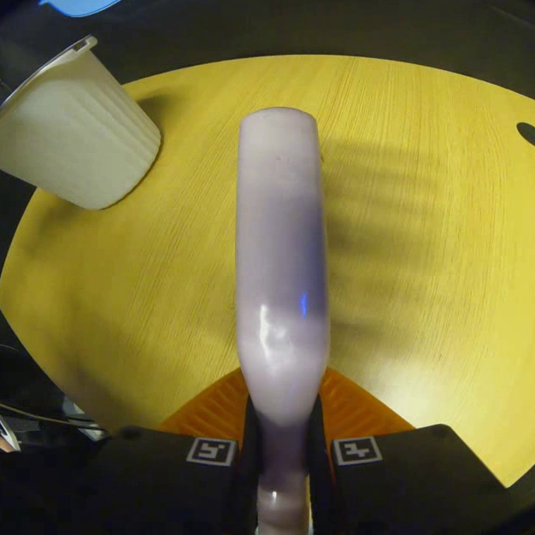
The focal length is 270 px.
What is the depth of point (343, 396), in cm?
10.2
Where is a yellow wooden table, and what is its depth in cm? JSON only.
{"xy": [455, 291], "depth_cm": 14.0}
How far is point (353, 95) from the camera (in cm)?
20.0
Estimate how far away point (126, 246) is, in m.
0.21
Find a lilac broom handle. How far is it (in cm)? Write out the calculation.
Pixel: (280, 264)
Edges: (237, 337), (328, 333)
Span in pixels = sqrt((328 - 237)^2 + (337 - 333)^2) = 91 px
Real span ≈ 3.3 cm
Depth = focal length * real span / span in pixels = 270 * 3.3 / 91 = 9.8 cm
